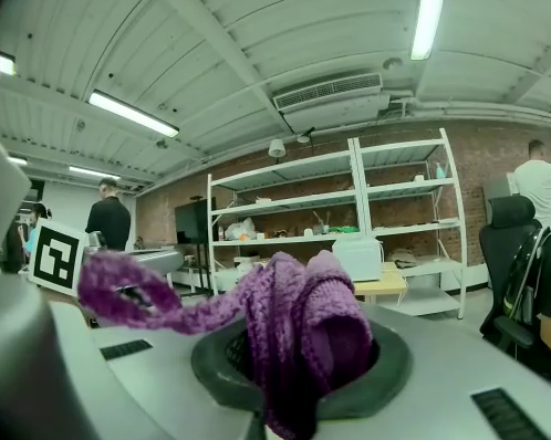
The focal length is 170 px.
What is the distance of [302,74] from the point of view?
1.568 meters

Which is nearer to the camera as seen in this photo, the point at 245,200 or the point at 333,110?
the point at 333,110

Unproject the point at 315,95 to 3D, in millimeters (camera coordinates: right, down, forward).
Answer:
(421, -1443, 1610)

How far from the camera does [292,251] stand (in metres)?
2.470

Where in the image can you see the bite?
(304, 328)

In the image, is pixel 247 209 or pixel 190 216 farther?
pixel 190 216

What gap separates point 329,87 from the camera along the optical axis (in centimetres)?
151.6

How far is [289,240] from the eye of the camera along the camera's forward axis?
1.763m

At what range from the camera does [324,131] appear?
2.130m

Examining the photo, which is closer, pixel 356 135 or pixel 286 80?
pixel 286 80

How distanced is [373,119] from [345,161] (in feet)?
2.900

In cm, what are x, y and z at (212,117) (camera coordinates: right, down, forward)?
(-101.8, -157.1, 233.7)

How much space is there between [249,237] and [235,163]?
1591 millimetres

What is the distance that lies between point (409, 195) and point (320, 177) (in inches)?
48.98

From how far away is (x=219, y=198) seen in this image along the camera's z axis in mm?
3131

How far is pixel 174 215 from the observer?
3797 millimetres

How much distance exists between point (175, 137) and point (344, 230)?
3.257 meters

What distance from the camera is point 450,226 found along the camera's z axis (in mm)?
1033
